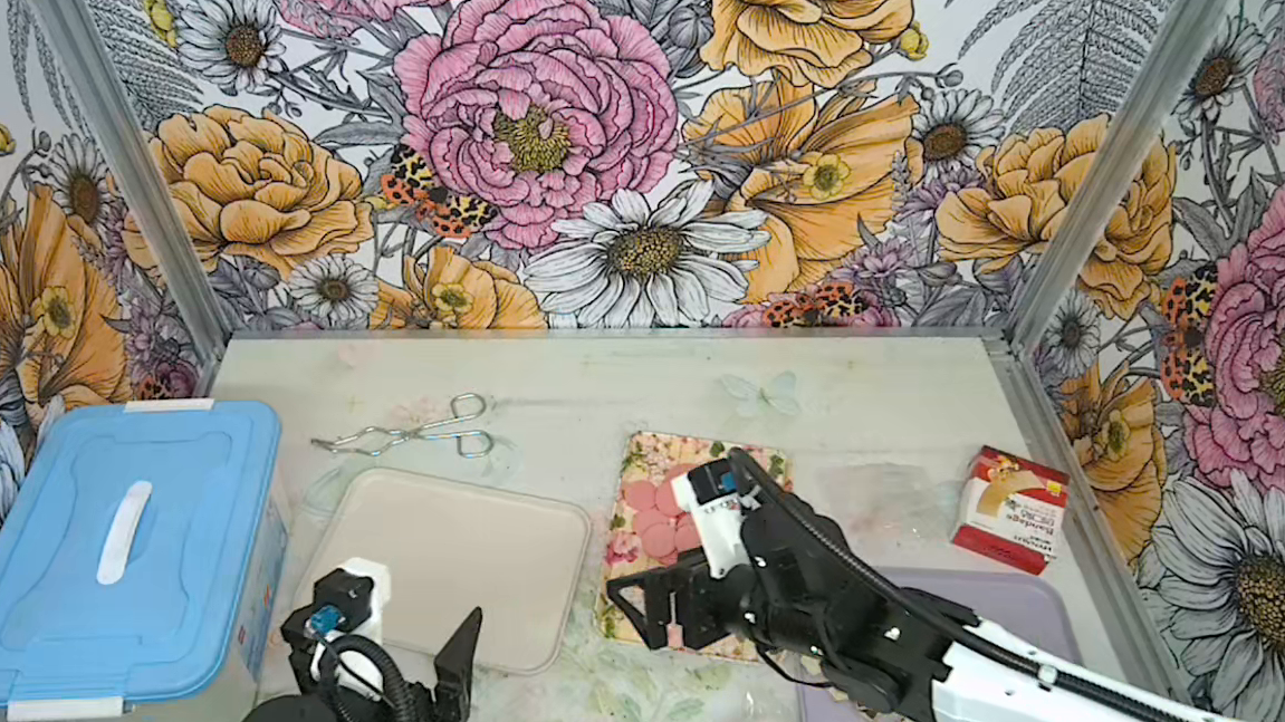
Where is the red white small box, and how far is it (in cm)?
(1013, 508), 100.2 cm
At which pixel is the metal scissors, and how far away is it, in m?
(464, 410), 1.156 m
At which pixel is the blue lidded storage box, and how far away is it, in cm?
(134, 583), 78.8 cm
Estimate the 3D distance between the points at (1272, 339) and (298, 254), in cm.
113.8
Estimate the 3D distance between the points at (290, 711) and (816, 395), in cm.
86.3
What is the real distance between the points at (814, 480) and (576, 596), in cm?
34.6
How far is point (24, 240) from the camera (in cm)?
85.7
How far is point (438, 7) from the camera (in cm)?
92.1
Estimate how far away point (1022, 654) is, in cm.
53.0
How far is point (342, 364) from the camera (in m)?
1.210
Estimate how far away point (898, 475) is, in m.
1.077
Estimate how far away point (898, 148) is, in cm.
105.4
